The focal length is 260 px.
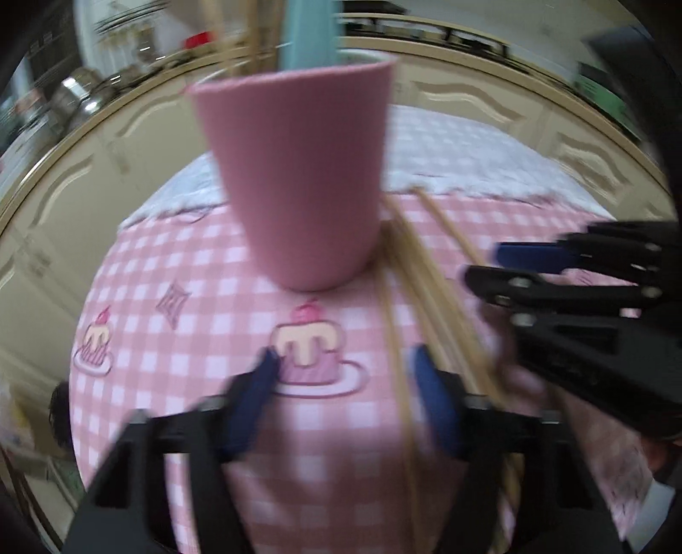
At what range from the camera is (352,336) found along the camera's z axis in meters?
0.129

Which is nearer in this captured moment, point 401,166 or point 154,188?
point 401,166

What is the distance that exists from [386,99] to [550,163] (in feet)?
1.065

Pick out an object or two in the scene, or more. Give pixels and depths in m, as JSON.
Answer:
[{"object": "pink checked tablecloth", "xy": [179, 264], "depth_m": 0.154}, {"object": "pink cup", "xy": [298, 179], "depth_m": 0.083}]

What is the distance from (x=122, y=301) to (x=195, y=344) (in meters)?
0.082

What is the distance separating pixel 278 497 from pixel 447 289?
139mm

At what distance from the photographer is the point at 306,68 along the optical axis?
8.7 centimetres

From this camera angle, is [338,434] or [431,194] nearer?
[338,434]

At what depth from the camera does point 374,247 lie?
14.8 centimetres

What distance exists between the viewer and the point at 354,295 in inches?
5.55

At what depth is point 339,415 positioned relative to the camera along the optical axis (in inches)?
4.24

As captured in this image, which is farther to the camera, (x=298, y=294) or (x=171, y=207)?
(x=171, y=207)

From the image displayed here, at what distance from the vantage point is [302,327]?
5.18 inches

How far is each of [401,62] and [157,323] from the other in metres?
0.722

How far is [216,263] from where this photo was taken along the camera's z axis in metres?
0.154

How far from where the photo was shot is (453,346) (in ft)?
0.402

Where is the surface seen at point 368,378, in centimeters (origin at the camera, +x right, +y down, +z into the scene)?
(1.1, 4.3, 11.7)

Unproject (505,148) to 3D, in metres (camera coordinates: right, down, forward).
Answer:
(0.194, -0.165, 0.240)
